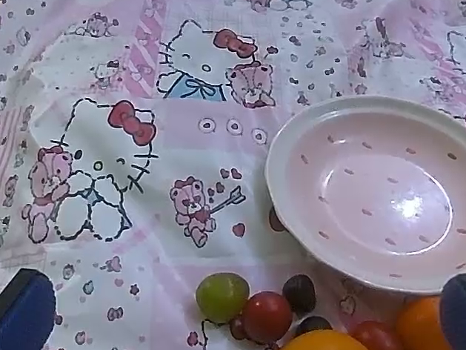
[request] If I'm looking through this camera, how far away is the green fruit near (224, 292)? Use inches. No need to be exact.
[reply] Approximately 10 in.
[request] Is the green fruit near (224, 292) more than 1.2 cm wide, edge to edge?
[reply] Yes.
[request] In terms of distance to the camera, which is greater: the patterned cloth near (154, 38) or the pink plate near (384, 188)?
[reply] The patterned cloth.
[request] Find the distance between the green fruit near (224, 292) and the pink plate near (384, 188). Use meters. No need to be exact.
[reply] Approximately 0.17 m.
